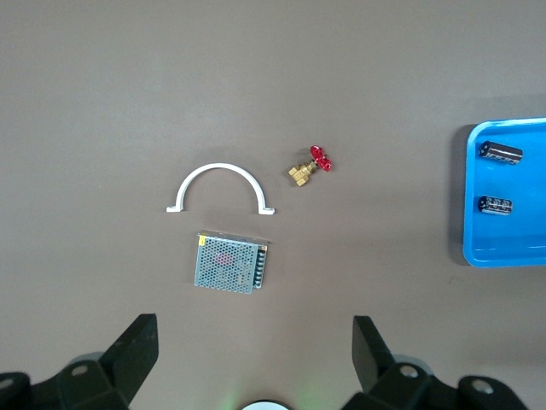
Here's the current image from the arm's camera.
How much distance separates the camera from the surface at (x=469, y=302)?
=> Roughly 65.0 centimetres from the viewpoint.
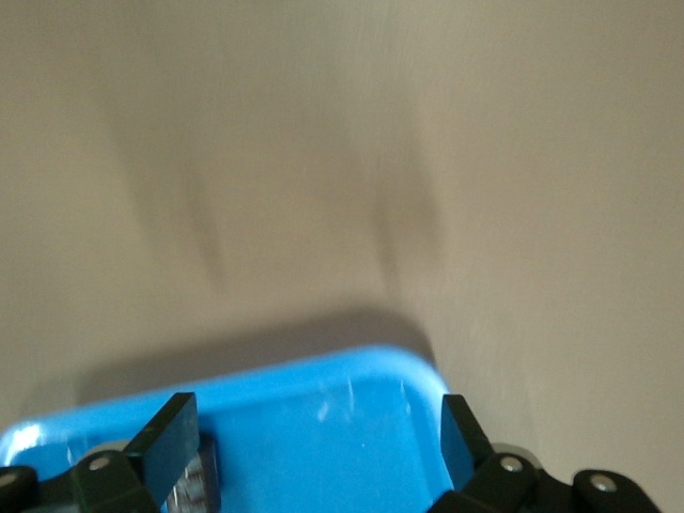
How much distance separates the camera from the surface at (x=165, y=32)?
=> Roughly 21.1 centimetres from the viewpoint.
